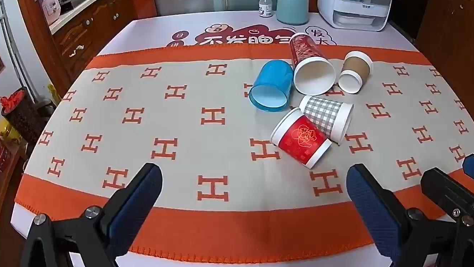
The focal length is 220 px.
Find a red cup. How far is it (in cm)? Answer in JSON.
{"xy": [295, 134], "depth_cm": 32.6}
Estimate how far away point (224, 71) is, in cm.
53.8
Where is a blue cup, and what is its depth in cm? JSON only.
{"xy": [269, 92], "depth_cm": 42.1}
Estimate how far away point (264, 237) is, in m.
0.267
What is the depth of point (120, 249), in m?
0.061
